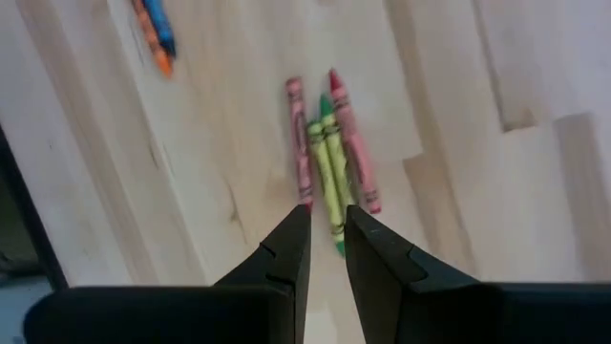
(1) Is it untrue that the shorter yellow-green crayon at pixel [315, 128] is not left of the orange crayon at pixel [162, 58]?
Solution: no
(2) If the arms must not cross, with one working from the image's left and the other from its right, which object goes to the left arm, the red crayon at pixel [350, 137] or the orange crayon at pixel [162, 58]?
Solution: the orange crayon
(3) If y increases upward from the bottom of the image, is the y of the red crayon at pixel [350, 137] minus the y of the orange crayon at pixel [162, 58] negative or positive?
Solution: negative
